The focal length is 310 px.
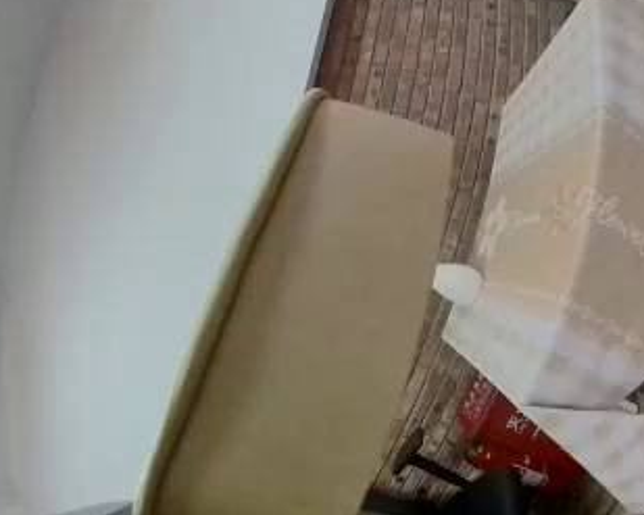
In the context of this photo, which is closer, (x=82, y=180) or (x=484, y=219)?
(x=484, y=219)

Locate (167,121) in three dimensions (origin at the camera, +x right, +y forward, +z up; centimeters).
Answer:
(-63.3, 129.4, 63.3)

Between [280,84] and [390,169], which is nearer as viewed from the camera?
[390,169]

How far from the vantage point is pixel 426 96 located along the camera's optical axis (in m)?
1.296

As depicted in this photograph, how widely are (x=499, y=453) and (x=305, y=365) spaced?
1.345m

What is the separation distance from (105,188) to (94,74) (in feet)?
2.294

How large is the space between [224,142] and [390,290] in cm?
131.6

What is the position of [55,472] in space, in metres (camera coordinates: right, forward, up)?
(-1.752, 1.264, -1.377)

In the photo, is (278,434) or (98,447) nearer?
(278,434)

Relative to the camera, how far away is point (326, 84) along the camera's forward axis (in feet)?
4.437

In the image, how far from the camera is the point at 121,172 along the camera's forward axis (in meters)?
1.311

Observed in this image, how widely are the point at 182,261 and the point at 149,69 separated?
0.965m

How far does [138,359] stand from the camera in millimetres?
1234

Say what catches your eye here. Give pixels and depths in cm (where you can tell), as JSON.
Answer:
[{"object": "table", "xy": [599, 234]}, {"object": "container", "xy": [296, 361], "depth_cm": 7.7}]

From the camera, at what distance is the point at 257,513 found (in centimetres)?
6.2

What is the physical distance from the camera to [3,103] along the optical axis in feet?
4.134

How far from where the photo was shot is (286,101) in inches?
48.25

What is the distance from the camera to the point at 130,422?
3.992 ft
